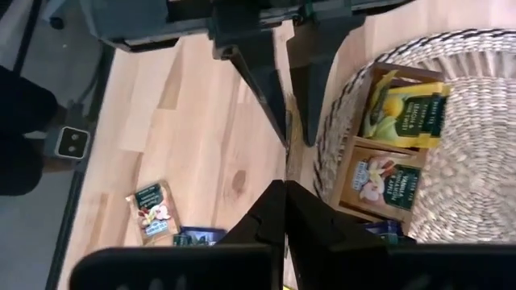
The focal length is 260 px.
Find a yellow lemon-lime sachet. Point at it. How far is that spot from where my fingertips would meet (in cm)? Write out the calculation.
Where the fingertips would meet: pixel (288, 189), depth ~ 10.9 cm
Yellow lemon-lime sachet: pixel (393, 122), depth ~ 27.5 cm
Ahead = object depth - fingertip depth = 27.5 - 10.9 = 16.6 cm
Right of the fingertips ~ 12.7 cm
Down from the fingertips ~ -4.3 cm
Distance = sqrt(ahead**2 + right**2 + down**2) = sqrt(16.6**2 + 12.7**2 + (-4.3)**2) = 21.3 cm
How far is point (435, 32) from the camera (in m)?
0.33
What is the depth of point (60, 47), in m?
1.55
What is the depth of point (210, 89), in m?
0.38
